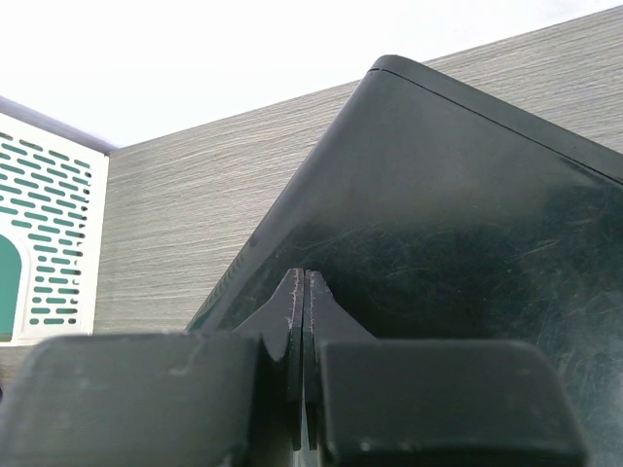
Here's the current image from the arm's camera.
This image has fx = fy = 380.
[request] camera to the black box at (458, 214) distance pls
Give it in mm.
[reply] 131mm
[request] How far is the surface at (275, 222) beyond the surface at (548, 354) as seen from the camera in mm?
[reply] 54mm
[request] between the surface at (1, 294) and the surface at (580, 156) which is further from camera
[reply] the surface at (1, 294)
